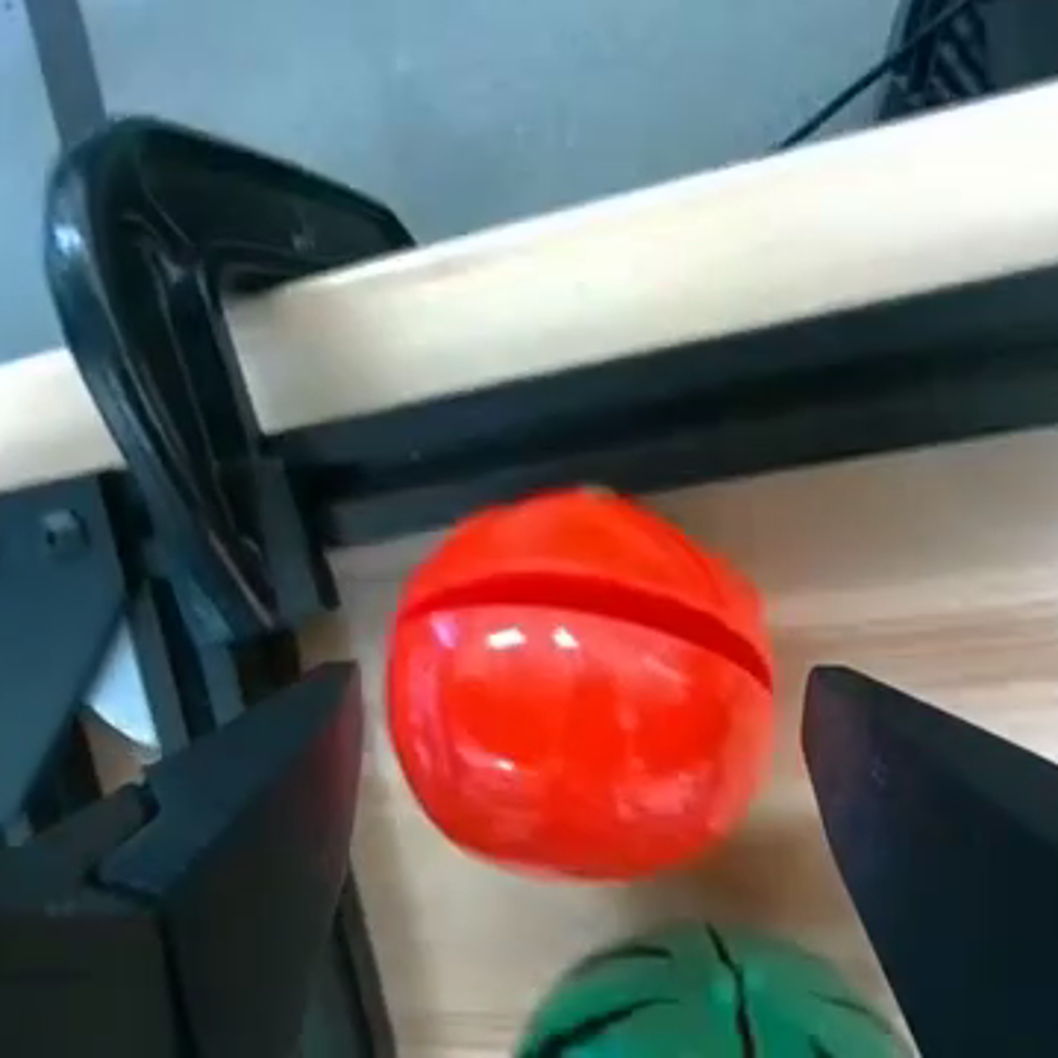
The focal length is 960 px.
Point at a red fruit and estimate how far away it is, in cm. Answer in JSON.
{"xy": [577, 683], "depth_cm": 11.6}
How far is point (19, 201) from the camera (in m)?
1.20
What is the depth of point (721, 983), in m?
0.13
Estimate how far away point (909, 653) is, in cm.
14.8
